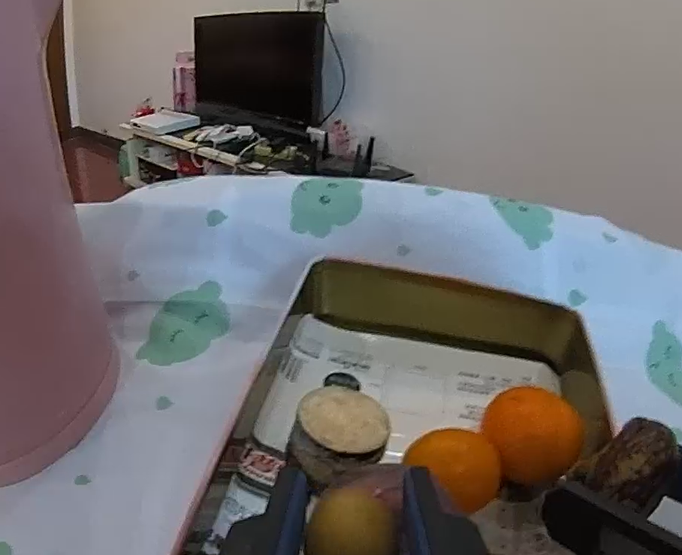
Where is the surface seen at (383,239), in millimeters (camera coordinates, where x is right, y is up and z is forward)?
(26, 24, 284)

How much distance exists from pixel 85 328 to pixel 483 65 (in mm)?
1385

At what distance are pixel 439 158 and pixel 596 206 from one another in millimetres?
535

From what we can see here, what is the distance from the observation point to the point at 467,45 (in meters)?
1.273

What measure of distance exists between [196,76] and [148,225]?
78.23 inches

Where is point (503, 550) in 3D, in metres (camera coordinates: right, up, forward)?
(0.067, -0.108, 0.153)

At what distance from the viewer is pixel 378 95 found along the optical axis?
1543 mm

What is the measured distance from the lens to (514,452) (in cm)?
16.8

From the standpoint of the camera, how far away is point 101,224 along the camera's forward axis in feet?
0.918

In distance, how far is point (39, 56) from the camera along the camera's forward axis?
146mm

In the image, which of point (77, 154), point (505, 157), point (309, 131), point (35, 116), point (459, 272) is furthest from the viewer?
point (77, 154)

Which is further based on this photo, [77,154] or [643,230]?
[77,154]

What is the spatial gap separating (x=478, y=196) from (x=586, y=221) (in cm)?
8.3

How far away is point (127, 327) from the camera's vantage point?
10.02 inches

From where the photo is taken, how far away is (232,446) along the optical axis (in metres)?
0.152

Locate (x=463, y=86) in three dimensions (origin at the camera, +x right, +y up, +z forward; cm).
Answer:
(37.3, 61.7, 133.7)

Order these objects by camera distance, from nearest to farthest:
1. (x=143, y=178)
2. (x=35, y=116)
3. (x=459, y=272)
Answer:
(x=35, y=116) → (x=459, y=272) → (x=143, y=178)

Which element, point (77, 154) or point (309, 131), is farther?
point (77, 154)

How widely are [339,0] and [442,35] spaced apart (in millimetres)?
447

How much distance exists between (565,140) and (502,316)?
1.179 metres

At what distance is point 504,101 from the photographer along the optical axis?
1.269 metres

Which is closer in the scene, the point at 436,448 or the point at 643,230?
the point at 436,448

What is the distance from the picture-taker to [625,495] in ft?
0.307
